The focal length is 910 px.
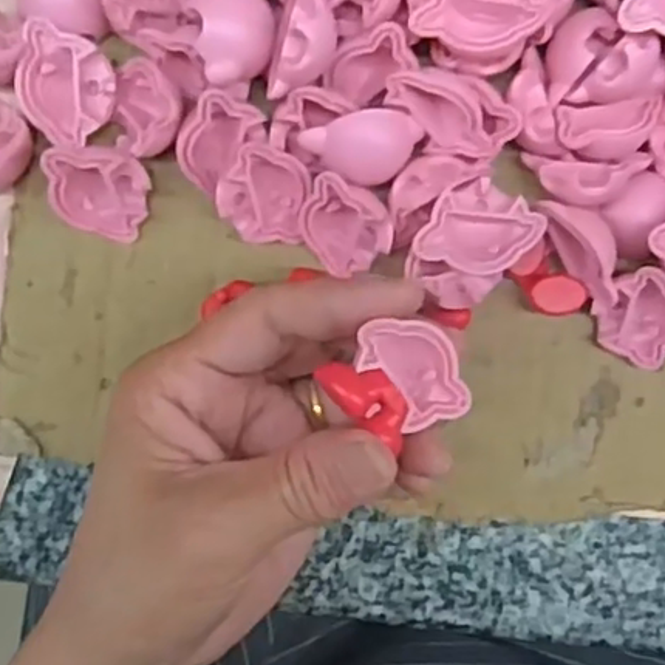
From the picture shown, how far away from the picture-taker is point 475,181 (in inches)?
10.79

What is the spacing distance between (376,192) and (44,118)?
4.01 inches

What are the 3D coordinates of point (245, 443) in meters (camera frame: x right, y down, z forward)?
(-0.025, 0.032, 0.268)

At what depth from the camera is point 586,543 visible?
0.990ft

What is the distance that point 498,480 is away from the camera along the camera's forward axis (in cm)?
29.9

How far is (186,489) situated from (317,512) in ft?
0.114

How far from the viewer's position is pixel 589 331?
0.295 m

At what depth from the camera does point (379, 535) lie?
300mm

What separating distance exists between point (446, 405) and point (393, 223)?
0.063 metres

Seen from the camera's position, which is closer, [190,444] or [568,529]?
[190,444]

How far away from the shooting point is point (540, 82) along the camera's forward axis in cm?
27.7

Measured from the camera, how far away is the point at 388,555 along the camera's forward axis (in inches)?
11.83

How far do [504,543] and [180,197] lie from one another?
15.5cm

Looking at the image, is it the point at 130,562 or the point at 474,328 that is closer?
the point at 130,562

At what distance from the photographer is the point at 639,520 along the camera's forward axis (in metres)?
0.302

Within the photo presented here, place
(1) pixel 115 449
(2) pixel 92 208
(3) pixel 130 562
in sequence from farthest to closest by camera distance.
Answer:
(2) pixel 92 208, (1) pixel 115 449, (3) pixel 130 562

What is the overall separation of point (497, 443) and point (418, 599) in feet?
0.190

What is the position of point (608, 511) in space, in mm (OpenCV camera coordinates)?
(91, 59, 298)

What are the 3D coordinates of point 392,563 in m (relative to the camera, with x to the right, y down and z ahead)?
(0.020, 0.076, 0.301)

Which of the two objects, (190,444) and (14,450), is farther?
(14,450)

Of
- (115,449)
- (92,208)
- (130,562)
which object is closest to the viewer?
(130,562)

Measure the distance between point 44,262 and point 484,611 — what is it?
0.182 meters

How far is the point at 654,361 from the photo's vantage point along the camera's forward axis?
0.292 m
